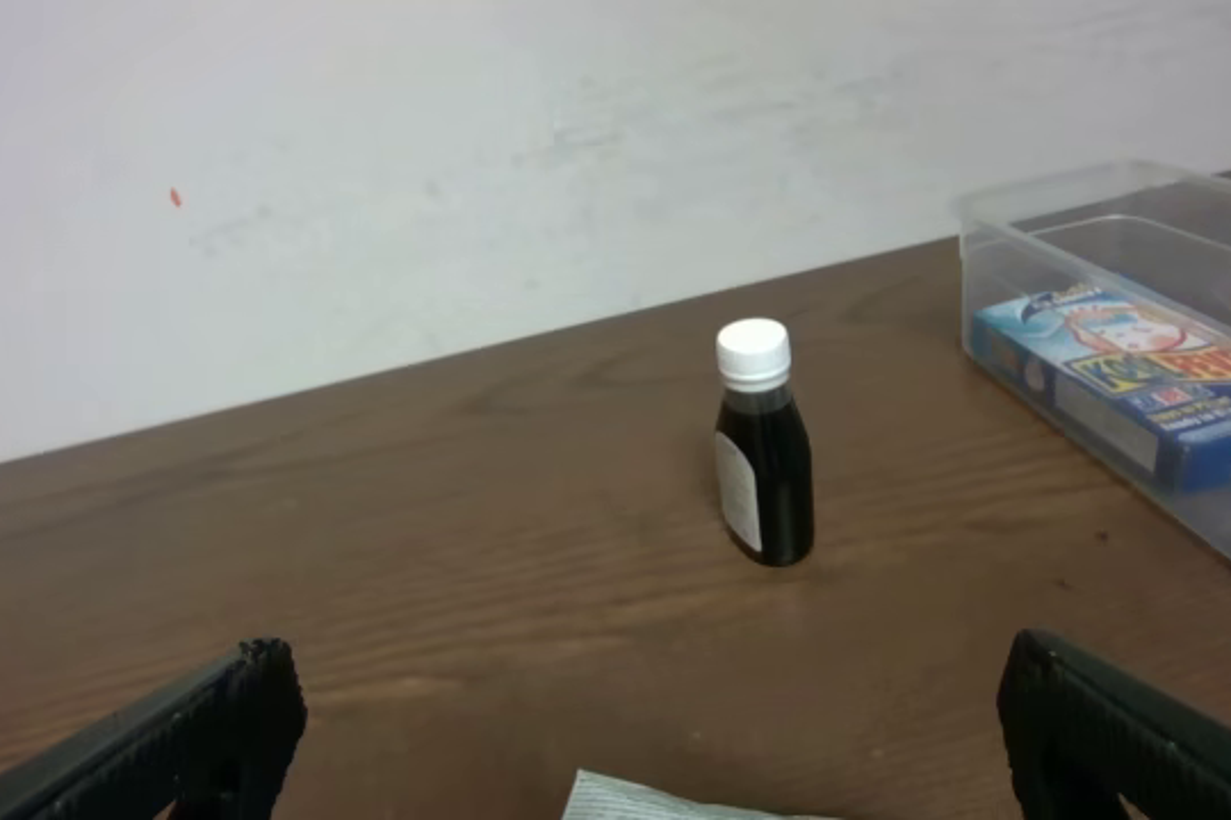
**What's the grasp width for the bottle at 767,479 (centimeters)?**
I'd say 3.9 centimeters.

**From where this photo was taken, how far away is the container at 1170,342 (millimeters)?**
I'd estimate 327 millimeters.

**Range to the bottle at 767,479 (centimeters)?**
The camera is 31.8 centimeters from the bottle at 767,479.

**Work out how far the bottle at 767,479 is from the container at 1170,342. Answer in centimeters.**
It's about 19.2 centimeters.

